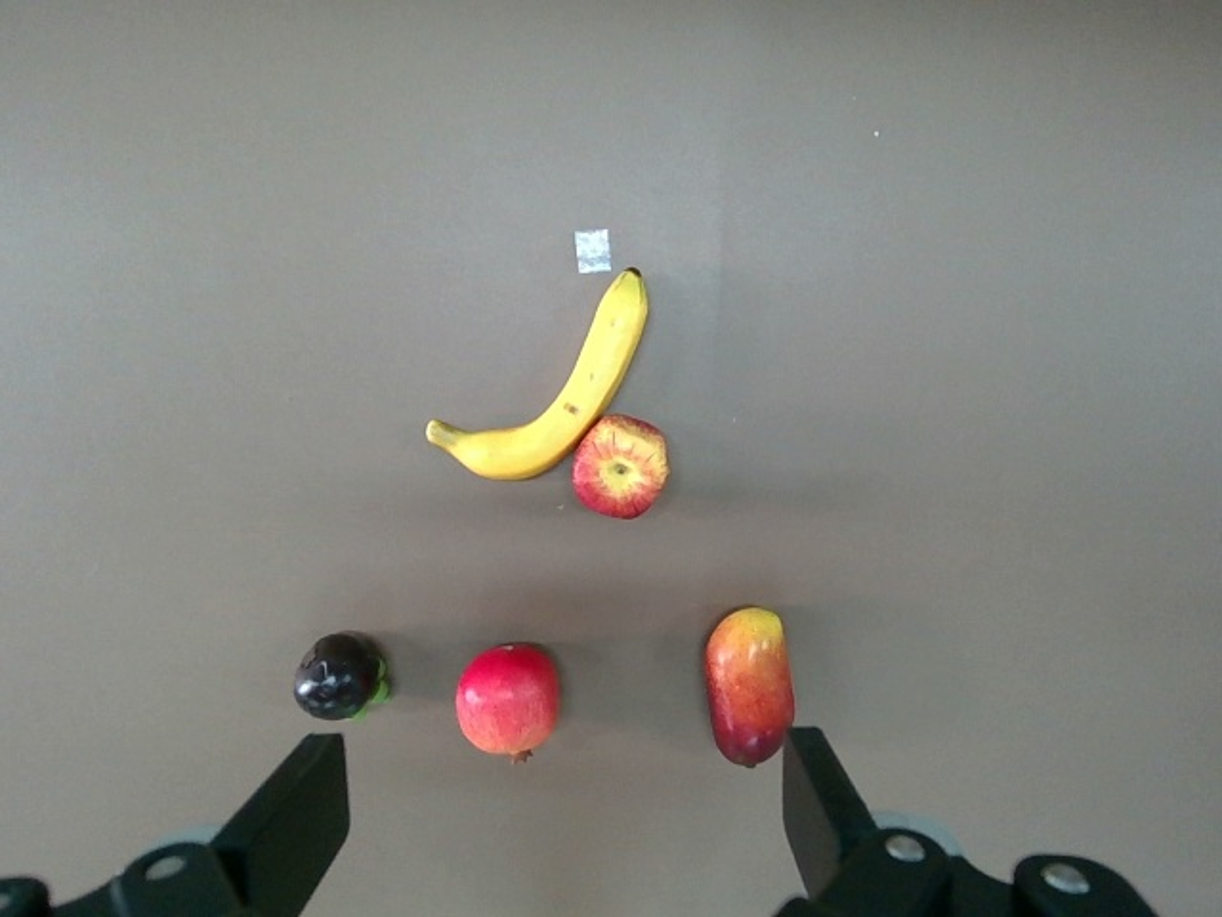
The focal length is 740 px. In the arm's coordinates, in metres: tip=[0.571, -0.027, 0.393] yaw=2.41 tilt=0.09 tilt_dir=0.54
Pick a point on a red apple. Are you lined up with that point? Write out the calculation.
Red apple: at (621, 469)
Going straight down, the gripper lands at: (614, 471)
Error right in the image: about 0.004 m
Error up in the image: about 0.001 m
Image right, in the arm's axes = (cos(yaw), sin(yaw)) = (cos(2.41), sin(2.41)) = (-0.744, 0.668)
Image up, in the arm's axes = (-sin(yaw), cos(yaw)) = (-0.668, -0.744)
Move = error right * image right + error up * image up = 0.004 * (-0.744, 0.668) + 0.001 * (-0.668, -0.744) = (-0.004, 0.002) m
New position = tip + move = (0.571, -0.027) + (-0.004, 0.002) = (0.567, -0.025) m
Length of the move = sqrt((-0.004)^2 + 0.002^2) = 0.004 m
Lined up (within 0.02 m)? 0.004 < 0.02, so yes
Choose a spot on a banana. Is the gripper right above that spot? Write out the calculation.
Banana: at (516, 453)
Going straight down, the gripper lands at: (614, 471)
Error right in the image: about -0.071 m
Error up in the image: about 0.009 m
Image right, in the arm's axes = (cos(yaw), sin(yaw)) = (cos(2.41), sin(2.41)) = (-0.744, 0.668)
Image up, in the arm's axes = (-sin(yaw), cos(yaw)) = (-0.668, -0.744)
Move = error right * image right + error up * image up = -0.071 * (-0.744, 0.668) + 0.009 * (-0.668, -0.744) = (0.047, -0.054) m
New position = tip + move = (0.571, -0.027) + (0.047, -0.054) = (0.618, -0.081) m
Length of the move = sqrt(0.047^2 + (-0.054)^2) = 0.072 m
Lined up (within 0.02 m)? 0.072 >= 0.02, so no
